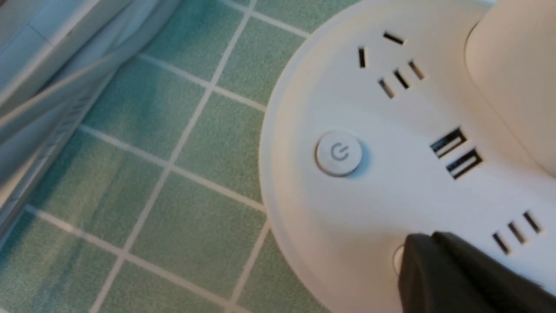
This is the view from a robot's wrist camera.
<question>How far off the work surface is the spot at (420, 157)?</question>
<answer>0.032 metres</answer>
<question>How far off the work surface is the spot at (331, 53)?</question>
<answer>0.030 metres</answer>
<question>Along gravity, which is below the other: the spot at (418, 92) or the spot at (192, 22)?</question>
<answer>the spot at (192, 22)</answer>
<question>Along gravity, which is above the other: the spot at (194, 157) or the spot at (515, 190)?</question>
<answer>the spot at (515, 190)</answer>
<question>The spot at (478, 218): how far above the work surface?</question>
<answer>0.031 metres</answer>
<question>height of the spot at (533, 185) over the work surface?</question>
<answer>0.032 metres</answer>
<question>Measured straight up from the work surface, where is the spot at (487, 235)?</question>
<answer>0.031 metres</answer>
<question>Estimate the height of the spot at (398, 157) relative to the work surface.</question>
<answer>0.032 metres</answer>
